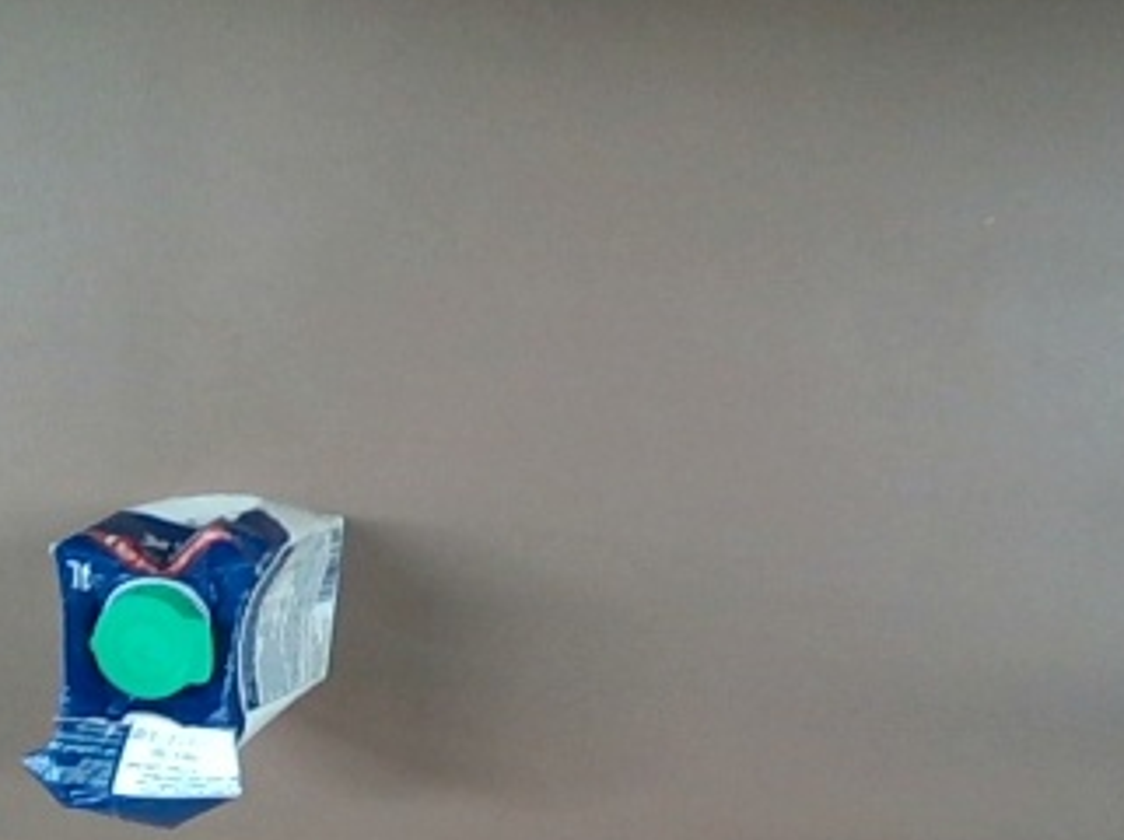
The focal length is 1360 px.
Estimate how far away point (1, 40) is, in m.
0.542
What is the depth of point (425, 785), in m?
0.589
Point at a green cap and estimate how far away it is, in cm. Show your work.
Pixel: (152, 631)
Edges: (92, 638), (211, 638)
Apparent size = 211 − 92 = 119 px
Real size ≈ 3.5 cm
Distance from the camera = focal length × real size ÷ apparent size = 1360 × 3.5 ÷ 119 = 40.0 cm
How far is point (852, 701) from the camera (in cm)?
59.1
